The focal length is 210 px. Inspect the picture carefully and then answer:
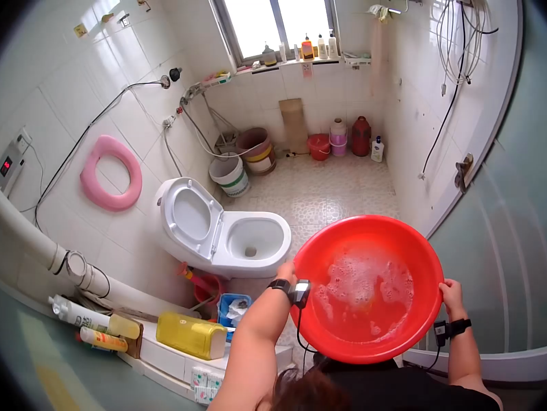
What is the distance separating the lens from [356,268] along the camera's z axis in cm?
66.7

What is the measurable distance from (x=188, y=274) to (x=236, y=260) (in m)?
0.34

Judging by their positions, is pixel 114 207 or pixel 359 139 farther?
pixel 359 139

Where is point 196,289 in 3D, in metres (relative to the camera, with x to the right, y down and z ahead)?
(-0.564, 0.603, 1.367)

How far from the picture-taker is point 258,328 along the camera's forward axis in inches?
12.98

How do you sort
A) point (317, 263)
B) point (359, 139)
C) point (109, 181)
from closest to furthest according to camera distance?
point (317, 263) → point (109, 181) → point (359, 139)

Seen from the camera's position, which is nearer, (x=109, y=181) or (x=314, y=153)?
(x=109, y=181)

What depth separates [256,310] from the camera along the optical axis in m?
0.36

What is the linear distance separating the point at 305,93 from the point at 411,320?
1747mm

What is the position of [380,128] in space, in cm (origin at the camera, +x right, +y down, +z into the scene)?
(95.3, -69.8, 161.3)

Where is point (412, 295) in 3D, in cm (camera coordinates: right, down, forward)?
(47.4, 30.9, 55.4)

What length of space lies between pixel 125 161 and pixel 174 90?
77.1cm

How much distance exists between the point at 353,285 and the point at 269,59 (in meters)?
1.68

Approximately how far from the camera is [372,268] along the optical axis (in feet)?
2.13

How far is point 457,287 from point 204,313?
1626 millimetres

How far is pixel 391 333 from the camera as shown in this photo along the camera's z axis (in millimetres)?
510

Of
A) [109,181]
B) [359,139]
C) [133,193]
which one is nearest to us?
[109,181]

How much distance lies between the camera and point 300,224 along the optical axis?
1.63 meters

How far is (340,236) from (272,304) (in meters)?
0.41

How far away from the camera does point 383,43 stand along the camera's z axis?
95.9 centimetres

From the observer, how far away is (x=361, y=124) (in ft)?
5.34

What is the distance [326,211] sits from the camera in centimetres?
163.5
